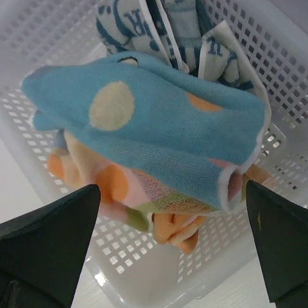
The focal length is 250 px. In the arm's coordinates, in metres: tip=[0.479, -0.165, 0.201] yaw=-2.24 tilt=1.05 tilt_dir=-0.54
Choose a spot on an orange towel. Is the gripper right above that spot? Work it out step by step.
Orange towel: at (112, 186)
Going straight down, the gripper lands at: (178, 189)
Error right in the picture ≈ -0.073 m
Error up in the picture ≈ 0.005 m
Picture right, in the arm's axes = (cos(yaw), sin(yaw)) = (cos(-2.24), sin(-2.24)) = (-0.620, -0.784)
Picture up, in the arm's axes = (-sin(yaw), cos(yaw)) = (0.784, -0.620)
Move = error right × picture right + error up × picture up = -0.073 × (-0.620, -0.784) + 0.005 × (0.784, -0.620) = (0.049, 0.054) m
Target = tip + move = (0.479, -0.165) + (0.049, 0.054) = (0.528, -0.111) m
Distance to move = √(0.049² + 0.054²) = 0.073 m
Lined up (within 0.02 m)? 0.073 ≥ 0.02, so no
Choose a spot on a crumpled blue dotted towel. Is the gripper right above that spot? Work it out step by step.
Crumpled blue dotted towel: at (167, 128)
Going straight down, the gripper lands at: (178, 189)
Error right in the picture ≈ -0.010 m
Error up in the picture ≈ 0.045 m
Picture right, in the arm's axes = (cos(yaw), sin(yaw)) = (cos(-2.24), sin(-2.24)) = (-0.620, -0.784)
Picture up, in the arm's axes = (-sin(yaw), cos(yaw)) = (0.784, -0.620)
Move = error right × picture right + error up × picture up = -0.010 × (-0.620, -0.784) + 0.045 × (0.784, -0.620) = (0.041, -0.020) m
Target = tip + move = (0.479, -0.165) + (0.041, -0.020) = (0.520, -0.185) m
Distance to move = √(0.041² + (-0.020)²) = 0.046 m
Lined up (within 0.02 m)? 0.046 ≥ 0.02, so no
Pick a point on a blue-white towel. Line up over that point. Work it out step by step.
Blue-white towel: at (167, 25)
Going straight down, the gripper lands at: (178, 189)
Error right in the picture ≈ -0.022 m
Error up in the picture ≈ 0.166 m
Picture right, in the arm's axes = (cos(yaw), sin(yaw)) = (cos(-2.24), sin(-2.24)) = (-0.620, -0.784)
Picture up, in the arm's axes = (-sin(yaw), cos(yaw)) = (0.784, -0.620)
Move = error right × picture right + error up × picture up = -0.022 × (-0.620, -0.784) + 0.166 × (0.784, -0.620) = (0.144, -0.086) m
Target = tip + move = (0.479, -0.165) + (0.144, -0.086) = (0.623, -0.251) m
Distance to move = √(0.144² + (-0.086)²) = 0.168 m
Lined up before moving (within 0.02 m)? 0.168 ≥ 0.02, so no
